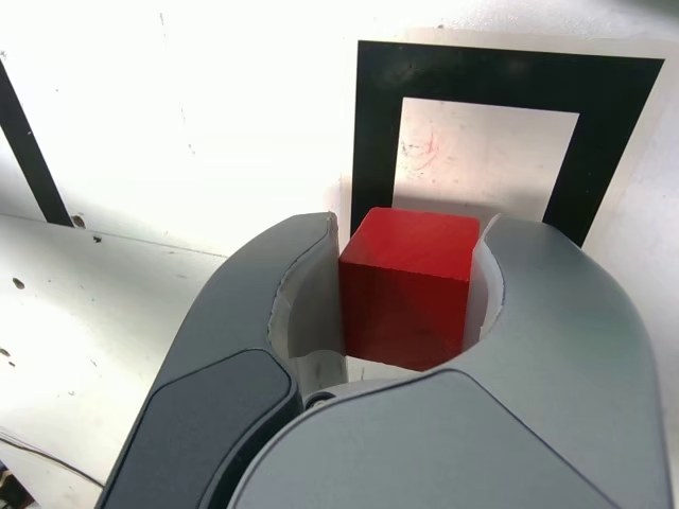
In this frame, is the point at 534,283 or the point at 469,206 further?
the point at 469,206

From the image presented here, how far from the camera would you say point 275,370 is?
71mm

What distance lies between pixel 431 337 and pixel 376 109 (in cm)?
9.0

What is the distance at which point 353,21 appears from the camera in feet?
0.474

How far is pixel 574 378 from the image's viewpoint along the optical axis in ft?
0.198

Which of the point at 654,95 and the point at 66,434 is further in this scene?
the point at 66,434

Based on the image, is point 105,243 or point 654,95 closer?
point 654,95

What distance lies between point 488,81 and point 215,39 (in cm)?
10.4

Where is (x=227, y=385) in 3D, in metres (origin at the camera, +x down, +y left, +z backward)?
(0.022, 0.018, -0.070)

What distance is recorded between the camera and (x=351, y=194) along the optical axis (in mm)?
184

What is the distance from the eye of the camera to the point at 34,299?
30.4 cm

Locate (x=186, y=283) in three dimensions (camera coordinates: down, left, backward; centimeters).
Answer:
(1.7, 9.0, -24.8)

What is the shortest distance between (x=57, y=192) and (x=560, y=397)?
0.264m

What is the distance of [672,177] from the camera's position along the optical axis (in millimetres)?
146

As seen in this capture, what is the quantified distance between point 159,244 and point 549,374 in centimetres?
21.9

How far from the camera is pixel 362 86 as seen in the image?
156 mm

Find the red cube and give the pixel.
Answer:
(408,286)

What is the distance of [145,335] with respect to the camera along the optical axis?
0.955 feet
